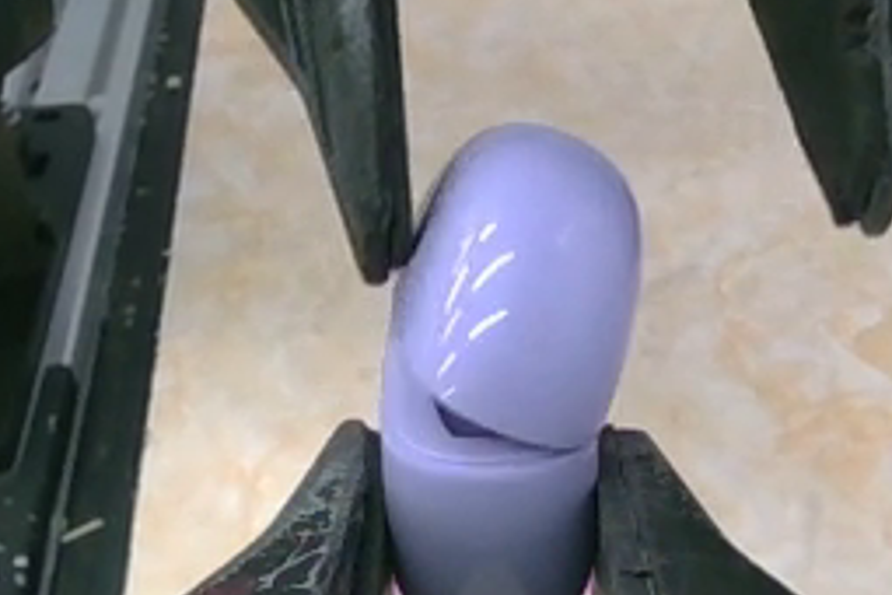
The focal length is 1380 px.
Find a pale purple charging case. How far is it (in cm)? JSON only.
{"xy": [519, 292], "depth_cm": 12.0}
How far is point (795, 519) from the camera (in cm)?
39.2
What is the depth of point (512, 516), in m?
0.119
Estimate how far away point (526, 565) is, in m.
0.122
